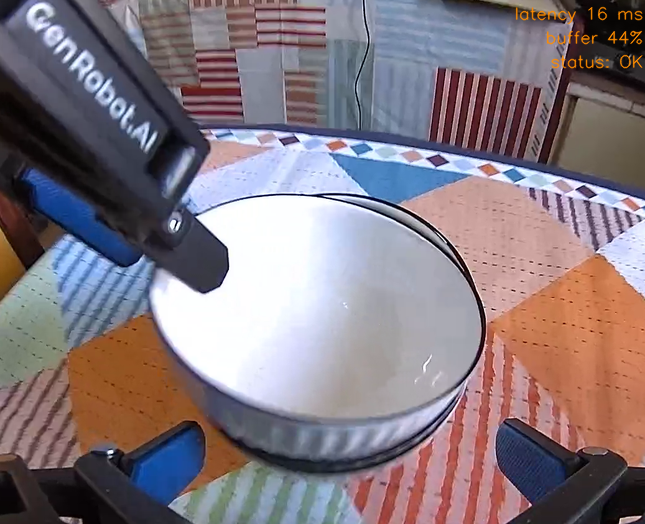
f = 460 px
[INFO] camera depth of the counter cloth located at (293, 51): 110.9 centimetres
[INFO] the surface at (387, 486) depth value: 21.3 centimetres
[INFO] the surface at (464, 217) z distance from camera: 35.6 centimetres
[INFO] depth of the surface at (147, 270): 33.4 centimetres
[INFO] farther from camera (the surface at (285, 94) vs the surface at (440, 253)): The surface at (285, 94)
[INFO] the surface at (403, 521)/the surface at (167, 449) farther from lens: The surface at (403, 521)
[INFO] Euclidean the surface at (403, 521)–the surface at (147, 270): 25.0 centimetres
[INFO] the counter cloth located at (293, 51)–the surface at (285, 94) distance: 12.9 centimetres
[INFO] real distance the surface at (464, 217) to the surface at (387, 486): 22.1 centimetres
